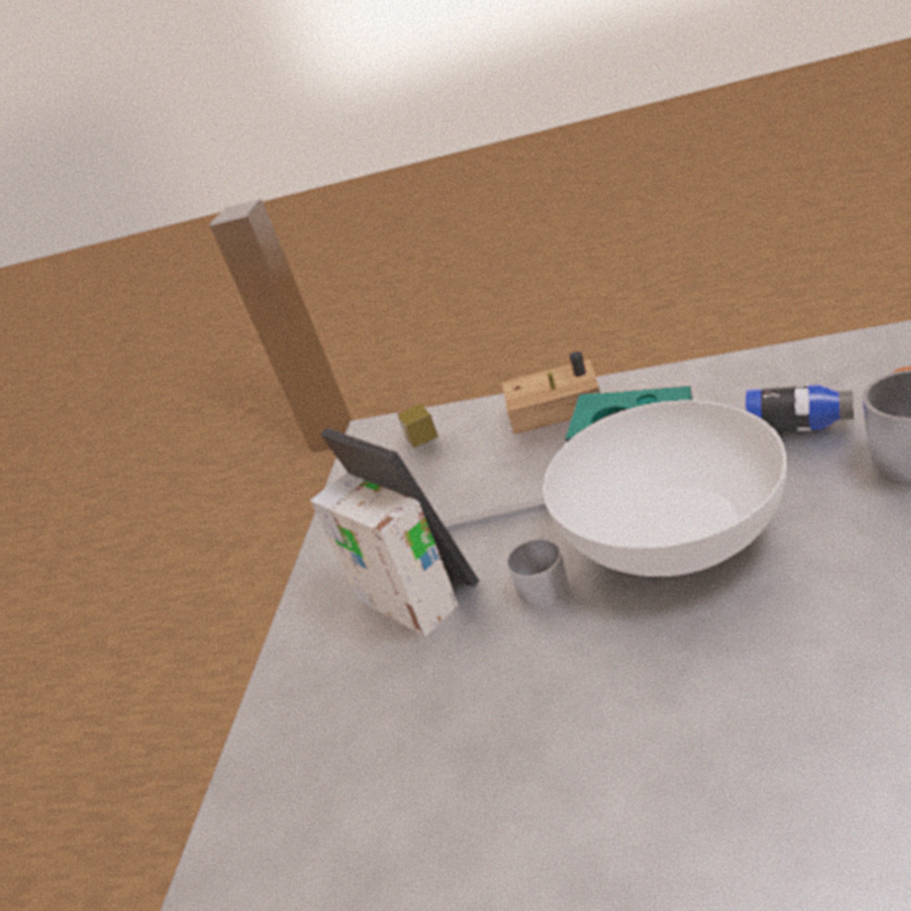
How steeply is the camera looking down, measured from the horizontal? Approximately 32°
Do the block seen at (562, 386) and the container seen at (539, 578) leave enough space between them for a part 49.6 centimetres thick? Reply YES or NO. NO
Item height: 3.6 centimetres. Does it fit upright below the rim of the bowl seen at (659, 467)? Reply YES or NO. YES
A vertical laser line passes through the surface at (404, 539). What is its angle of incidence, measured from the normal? Approximately 90°
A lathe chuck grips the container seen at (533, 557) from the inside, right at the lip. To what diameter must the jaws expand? Approximately 4.9 centimetres
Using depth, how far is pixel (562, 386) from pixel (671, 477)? Approximately 21.3 centimetres
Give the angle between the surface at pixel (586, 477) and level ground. Approximately 56°
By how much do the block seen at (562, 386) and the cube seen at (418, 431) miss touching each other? Approximately 9.2 centimetres
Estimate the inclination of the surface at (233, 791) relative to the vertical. Approximately 90°
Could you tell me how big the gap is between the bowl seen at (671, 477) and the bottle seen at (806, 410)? Approximately 5.5 centimetres
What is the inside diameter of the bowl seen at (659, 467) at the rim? Approximately 21.4 centimetres
